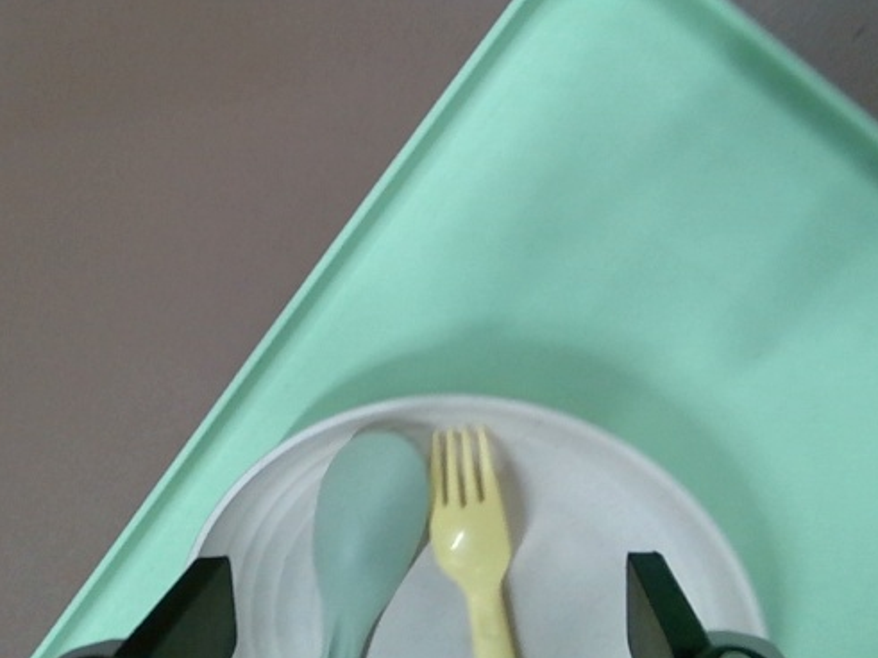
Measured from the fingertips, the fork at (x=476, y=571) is 77 mm away.
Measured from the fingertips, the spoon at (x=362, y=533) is 62 mm away.
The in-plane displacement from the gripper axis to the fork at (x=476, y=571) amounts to 11 mm to the right and 36 mm down.
